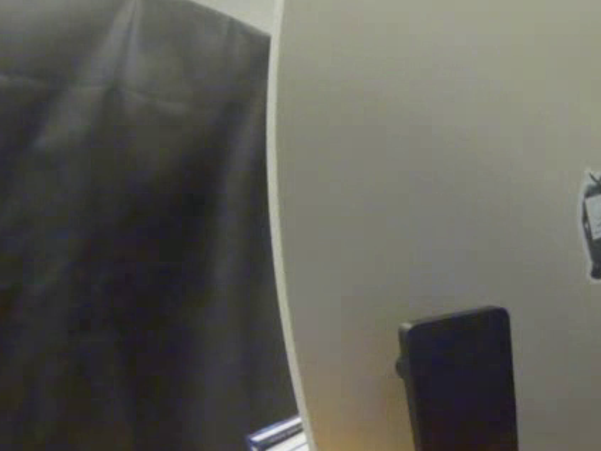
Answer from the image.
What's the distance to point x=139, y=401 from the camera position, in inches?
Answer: 29.4 in
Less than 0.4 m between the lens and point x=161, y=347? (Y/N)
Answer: N
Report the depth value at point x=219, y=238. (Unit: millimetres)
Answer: 907 mm
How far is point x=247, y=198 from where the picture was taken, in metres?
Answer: 0.955 m
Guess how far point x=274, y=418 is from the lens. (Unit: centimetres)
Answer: 88.0 cm
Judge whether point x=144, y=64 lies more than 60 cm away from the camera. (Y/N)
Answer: Y
